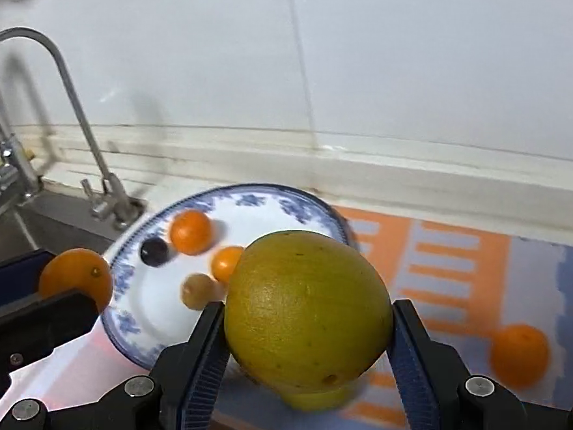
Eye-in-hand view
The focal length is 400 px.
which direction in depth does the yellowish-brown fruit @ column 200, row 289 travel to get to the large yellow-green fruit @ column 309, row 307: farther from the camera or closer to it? closer
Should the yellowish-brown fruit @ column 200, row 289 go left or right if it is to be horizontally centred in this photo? right
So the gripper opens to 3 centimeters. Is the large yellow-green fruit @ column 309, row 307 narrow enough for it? no
